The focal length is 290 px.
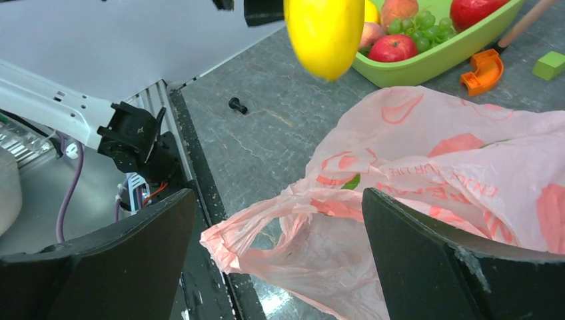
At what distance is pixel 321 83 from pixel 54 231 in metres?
0.597

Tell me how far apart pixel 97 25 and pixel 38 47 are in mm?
124

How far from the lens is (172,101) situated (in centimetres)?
69.9

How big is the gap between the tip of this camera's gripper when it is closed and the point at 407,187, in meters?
0.154

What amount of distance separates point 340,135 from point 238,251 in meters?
0.208

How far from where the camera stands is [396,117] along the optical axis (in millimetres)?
355

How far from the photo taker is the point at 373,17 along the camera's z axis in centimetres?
53.9

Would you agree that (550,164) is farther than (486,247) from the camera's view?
Yes

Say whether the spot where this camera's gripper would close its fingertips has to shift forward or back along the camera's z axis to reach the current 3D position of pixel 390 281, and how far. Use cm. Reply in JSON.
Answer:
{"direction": "back", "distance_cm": 3.7}

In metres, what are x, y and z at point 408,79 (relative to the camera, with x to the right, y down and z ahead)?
(0.193, -0.124, 0.434)

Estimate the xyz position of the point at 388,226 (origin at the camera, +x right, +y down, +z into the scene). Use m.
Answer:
(0.043, 0.026, 0.115)

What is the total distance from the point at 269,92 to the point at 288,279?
0.371 metres

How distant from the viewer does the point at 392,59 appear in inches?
16.63

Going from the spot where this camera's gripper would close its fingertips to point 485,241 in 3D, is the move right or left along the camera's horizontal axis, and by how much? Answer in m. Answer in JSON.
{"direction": "right", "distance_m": 0.060}

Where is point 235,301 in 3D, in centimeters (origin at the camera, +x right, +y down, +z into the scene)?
(-6.1, 18.7, 38.2)

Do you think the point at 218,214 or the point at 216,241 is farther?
the point at 218,214

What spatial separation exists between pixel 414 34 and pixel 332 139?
0.228 meters

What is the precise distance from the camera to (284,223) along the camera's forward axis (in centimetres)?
37.7

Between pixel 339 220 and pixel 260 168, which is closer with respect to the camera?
pixel 339 220

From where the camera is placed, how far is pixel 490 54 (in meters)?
0.442

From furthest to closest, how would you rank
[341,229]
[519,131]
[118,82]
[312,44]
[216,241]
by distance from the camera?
[118,82]
[341,229]
[519,131]
[216,241]
[312,44]

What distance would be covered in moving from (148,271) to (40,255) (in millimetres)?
36

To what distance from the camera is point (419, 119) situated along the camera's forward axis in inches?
12.46

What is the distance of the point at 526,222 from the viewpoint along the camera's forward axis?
177 mm

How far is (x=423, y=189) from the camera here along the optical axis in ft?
0.801

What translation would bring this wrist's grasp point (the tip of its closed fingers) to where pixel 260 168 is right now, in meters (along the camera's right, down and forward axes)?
(-0.034, -0.005, 0.332)

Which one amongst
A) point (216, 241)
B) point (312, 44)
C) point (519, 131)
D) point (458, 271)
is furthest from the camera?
point (519, 131)
